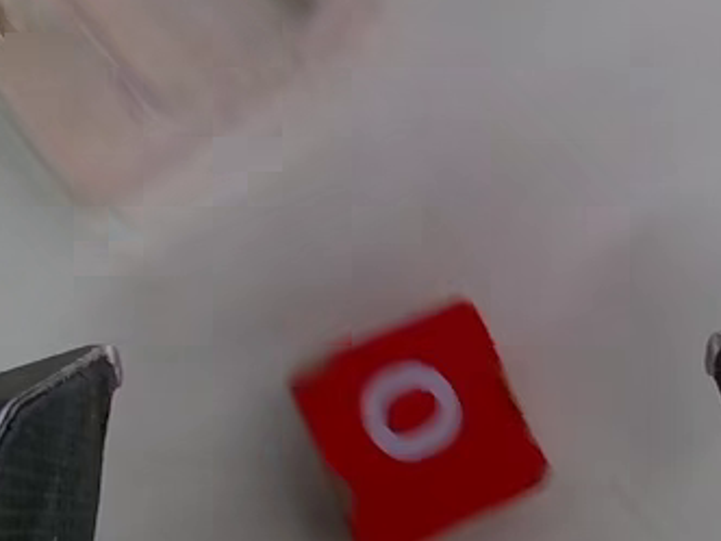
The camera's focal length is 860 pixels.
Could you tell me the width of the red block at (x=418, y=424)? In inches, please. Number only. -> 1.1
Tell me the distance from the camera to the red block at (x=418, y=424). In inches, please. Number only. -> 4.6
